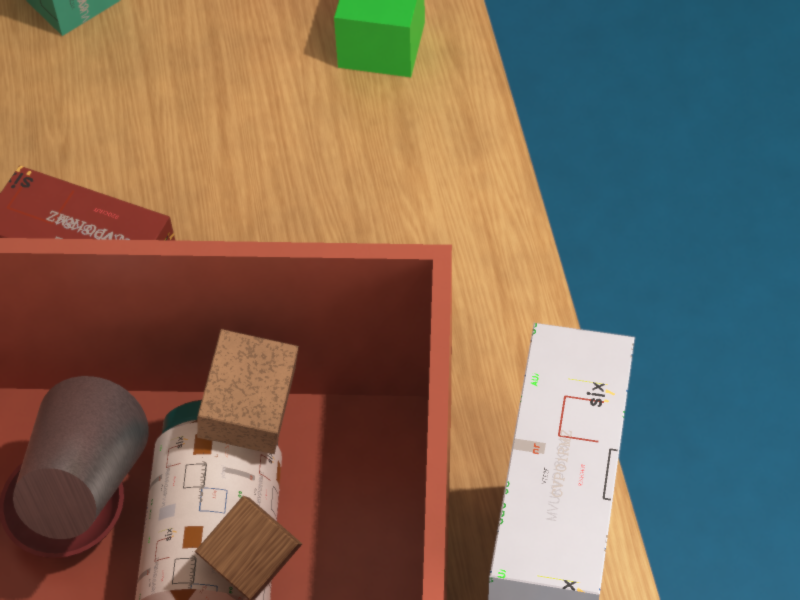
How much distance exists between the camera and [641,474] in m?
1.988

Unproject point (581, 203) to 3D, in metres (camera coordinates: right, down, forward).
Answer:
(0.230, -0.122, 2.203)

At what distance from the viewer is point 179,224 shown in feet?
4.275

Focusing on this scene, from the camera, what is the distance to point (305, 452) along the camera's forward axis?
1.189 meters

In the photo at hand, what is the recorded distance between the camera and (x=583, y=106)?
7.517ft

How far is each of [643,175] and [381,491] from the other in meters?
1.140

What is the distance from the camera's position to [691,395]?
2.044 metres

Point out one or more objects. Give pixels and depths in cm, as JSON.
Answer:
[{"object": "box", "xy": [247, 391], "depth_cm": 108.2}, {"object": "cup", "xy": [78, 455], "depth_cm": 106.4}]

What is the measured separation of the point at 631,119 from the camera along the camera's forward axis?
7.471 ft

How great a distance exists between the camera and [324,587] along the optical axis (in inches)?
44.63

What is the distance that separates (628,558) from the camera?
1.143m

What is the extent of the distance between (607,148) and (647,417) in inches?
15.81

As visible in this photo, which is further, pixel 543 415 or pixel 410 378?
pixel 410 378

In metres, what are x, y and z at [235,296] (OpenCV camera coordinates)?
(-0.106, -0.002, 1.115)

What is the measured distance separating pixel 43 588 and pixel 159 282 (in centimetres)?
21.8

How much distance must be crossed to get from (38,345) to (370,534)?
25.8 centimetres

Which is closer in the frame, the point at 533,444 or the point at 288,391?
the point at 533,444

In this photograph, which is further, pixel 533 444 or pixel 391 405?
pixel 391 405
